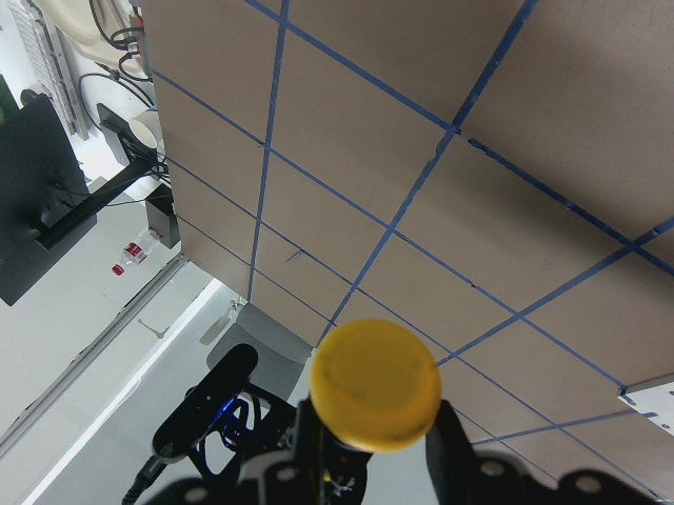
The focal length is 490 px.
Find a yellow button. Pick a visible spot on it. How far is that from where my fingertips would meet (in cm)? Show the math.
Where the fingertips would meet: pixel (375, 429), depth ≈ 16.0 cm
Yellow button: pixel (375, 378), depth ≈ 14.2 cm
Forward = object depth - fingertip depth = 14.2 - 16.0 = -1.8 cm
Right of the fingertips ≈ -0.1 cm
Down from the fingertips ≈ -2.2 cm
Straight-line distance = √(forward² + right² + down²) = √((-1.8)² + (-0.1)² + (-2.2)²) = 2.8 cm
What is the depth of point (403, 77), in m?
0.55
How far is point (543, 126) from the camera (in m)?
0.50
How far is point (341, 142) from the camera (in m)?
0.68
